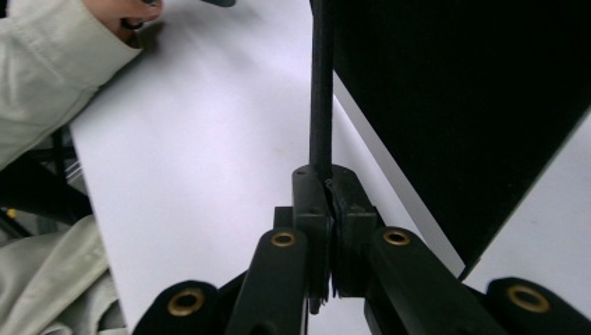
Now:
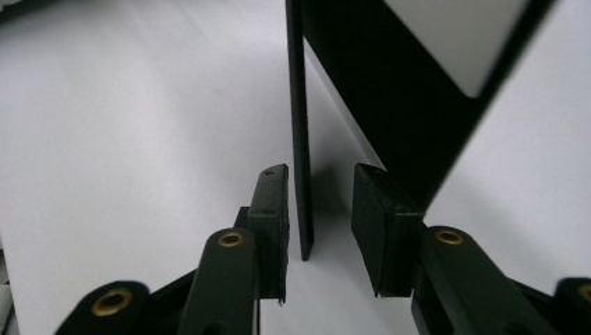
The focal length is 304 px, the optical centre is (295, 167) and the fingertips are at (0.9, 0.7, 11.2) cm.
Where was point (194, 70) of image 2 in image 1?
[255, 127]
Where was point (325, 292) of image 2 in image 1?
out of view
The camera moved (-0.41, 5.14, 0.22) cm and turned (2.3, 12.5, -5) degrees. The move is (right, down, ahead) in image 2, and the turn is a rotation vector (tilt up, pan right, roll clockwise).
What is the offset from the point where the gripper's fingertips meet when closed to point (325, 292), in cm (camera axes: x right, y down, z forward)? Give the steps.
Same point in image 1: out of view, so can't triangulate
Depth ≈ 16.2 cm
Right of the camera = (x - centre x) × depth / focal length = (325 - 295) × 16.2 / 304 = 1.6 cm
Down from the camera = (y - centre y) × depth / focal length = (292 - 167) × 16.2 / 304 = 6.7 cm
From the fingertips = (right, down, depth) - fingertips = (1.6, 6.7, 16.2) - (0.9, 0.7, 11.2) = (0.7, 6.0, 5.0) cm
Between the fingers? no
